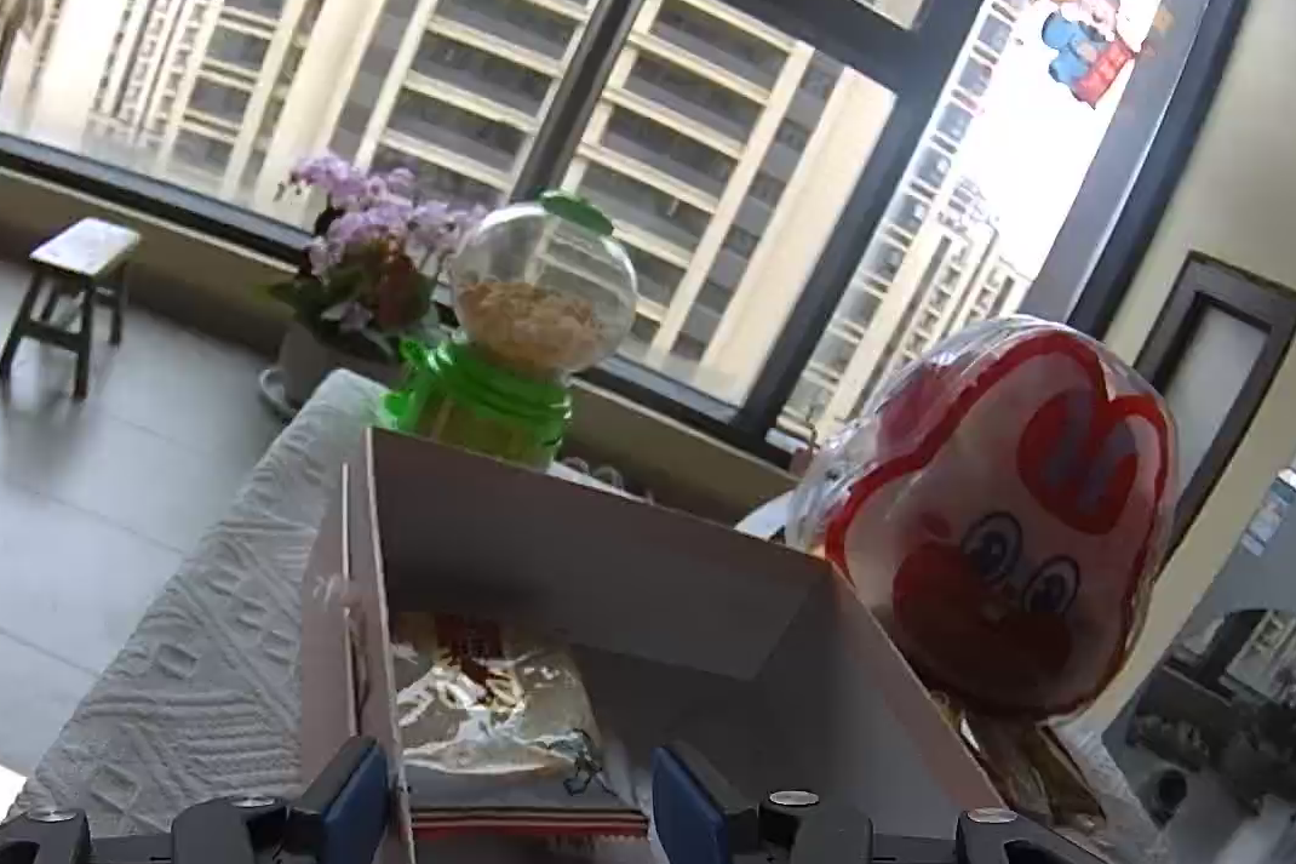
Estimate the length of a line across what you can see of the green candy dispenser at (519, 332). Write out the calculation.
True size ≈ 6.9 cm
Edges: (453, 295), (584, 368)
Size in the image = √((584 - 453)² + (368 - 295)²) = 150 px
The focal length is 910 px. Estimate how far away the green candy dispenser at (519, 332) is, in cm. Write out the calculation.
Depth = focal length · true size / size in the image = 910 · 6.9 / 150 = 41.9 cm
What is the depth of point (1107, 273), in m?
1.842
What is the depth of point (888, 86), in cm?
173.1
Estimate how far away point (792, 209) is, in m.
1.934
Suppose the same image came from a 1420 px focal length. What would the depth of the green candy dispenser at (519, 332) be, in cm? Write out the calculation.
Depth = focal length · true size / size in the image = 1420 · 6.9 / 150 = 65.3 cm
